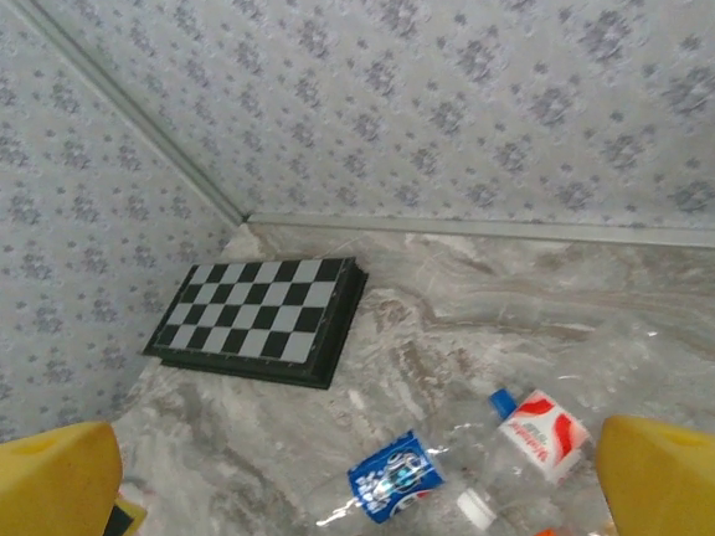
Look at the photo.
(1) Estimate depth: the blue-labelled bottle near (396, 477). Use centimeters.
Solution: Approximately 45 centimeters.
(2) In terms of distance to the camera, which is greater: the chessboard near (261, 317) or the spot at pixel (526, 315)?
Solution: The chessboard near (261, 317).
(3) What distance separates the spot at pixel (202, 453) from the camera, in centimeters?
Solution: Approximately 65 centimeters.
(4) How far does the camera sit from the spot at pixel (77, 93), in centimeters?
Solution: Approximately 75 centimeters.
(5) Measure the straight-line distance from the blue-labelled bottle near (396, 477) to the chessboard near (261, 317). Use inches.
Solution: Approximately 13 inches.
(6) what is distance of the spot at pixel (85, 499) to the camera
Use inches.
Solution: Approximately 3 inches.
